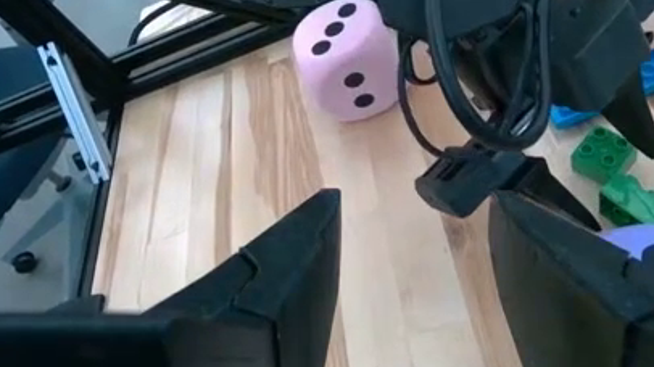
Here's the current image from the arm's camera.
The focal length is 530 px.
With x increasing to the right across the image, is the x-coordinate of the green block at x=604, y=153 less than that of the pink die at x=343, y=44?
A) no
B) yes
A) no
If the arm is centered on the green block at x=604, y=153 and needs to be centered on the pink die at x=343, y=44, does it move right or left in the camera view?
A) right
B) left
B) left
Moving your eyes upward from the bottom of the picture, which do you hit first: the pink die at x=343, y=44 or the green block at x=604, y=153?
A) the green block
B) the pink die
A) the green block
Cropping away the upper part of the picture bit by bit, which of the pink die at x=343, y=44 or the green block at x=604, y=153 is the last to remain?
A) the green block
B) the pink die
A) the green block
